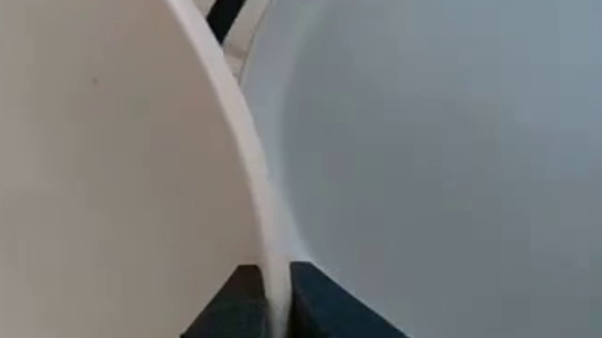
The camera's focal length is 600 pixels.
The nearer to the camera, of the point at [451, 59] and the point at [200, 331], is the point at [200, 331].
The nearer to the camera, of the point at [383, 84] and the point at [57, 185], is the point at [57, 185].
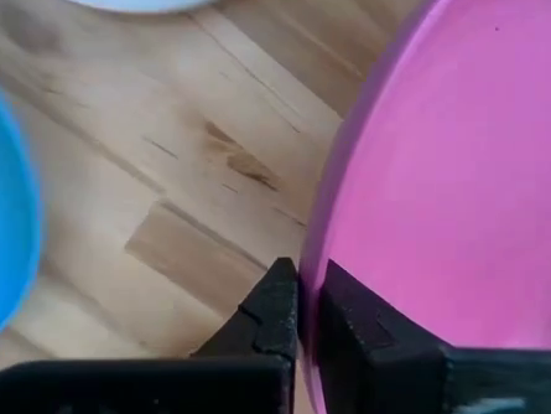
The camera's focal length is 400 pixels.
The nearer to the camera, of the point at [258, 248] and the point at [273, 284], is the point at [273, 284].
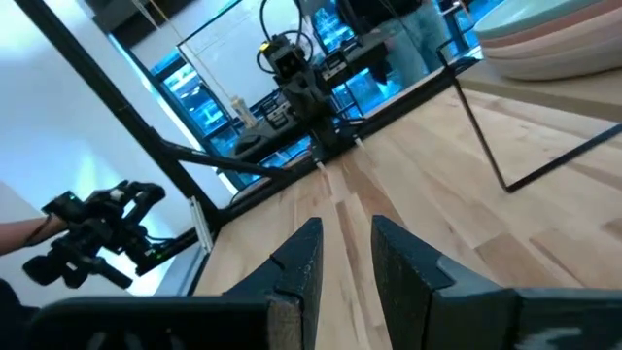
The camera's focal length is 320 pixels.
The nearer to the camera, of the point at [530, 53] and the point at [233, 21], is the point at [530, 53].
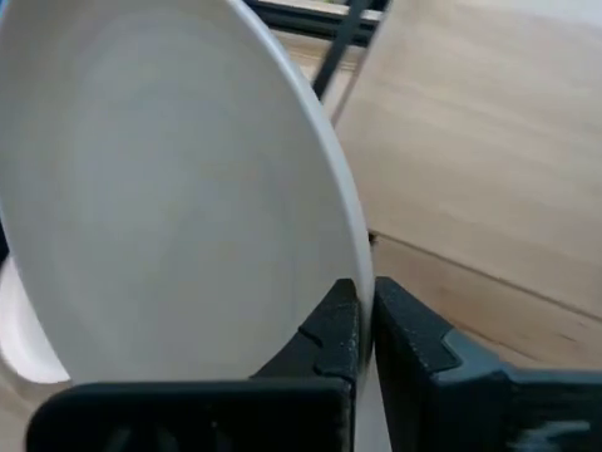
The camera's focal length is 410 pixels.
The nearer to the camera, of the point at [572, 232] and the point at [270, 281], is the point at [270, 281].
